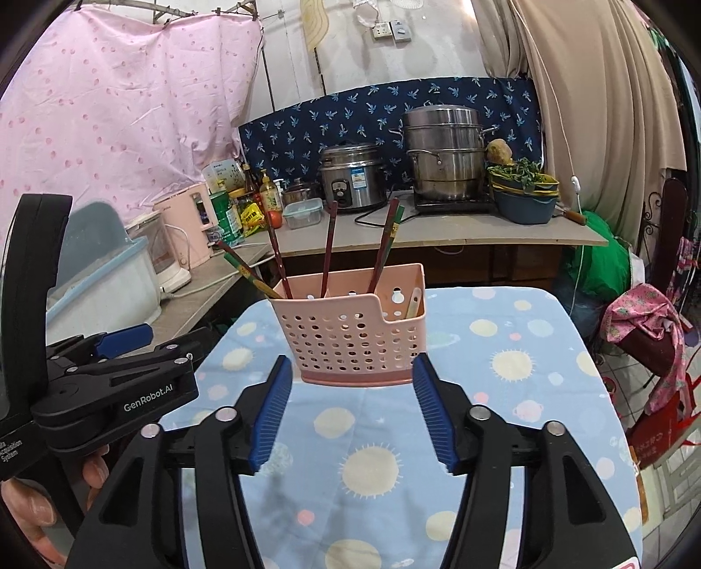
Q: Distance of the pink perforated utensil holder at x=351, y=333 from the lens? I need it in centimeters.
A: Roughly 31.7 cm
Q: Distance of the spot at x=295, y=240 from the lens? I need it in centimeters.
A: Roughly 84.8 cm
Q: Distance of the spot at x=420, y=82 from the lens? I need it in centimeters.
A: Roughly 87.5 cm
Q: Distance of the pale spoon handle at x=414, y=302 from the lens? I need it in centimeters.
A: Roughly 34.3 cm
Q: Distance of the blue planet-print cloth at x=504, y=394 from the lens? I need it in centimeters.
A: Roughly 29.1 cm
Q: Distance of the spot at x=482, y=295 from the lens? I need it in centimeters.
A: Roughly 48.4 cm
